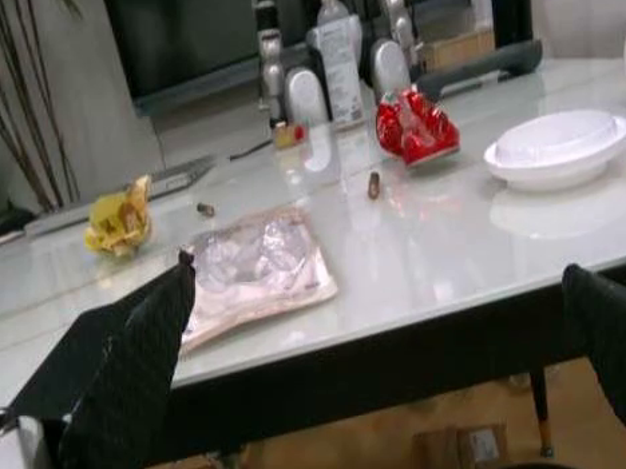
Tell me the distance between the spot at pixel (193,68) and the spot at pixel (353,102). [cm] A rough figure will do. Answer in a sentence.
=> The distance separating the spot at pixel (193,68) and the spot at pixel (353,102) is roughly 191 cm.
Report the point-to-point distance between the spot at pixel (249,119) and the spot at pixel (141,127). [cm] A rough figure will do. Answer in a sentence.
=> In the real scene, the spot at pixel (249,119) and the spot at pixel (141,127) are separated by 65 cm, point to point.
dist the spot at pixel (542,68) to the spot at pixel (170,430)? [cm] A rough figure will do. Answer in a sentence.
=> The vector from the spot at pixel (542,68) to the spot at pixel (170,430) has a length of 73 cm.
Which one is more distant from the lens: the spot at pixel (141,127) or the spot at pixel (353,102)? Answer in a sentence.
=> Of the two, the spot at pixel (141,127) and the spot at pixel (353,102), the farther is the spot at pixel (141,127).
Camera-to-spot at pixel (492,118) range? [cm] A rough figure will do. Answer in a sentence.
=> Looking through the camera, the spot at pixel (492,118) is about 51 cm away.
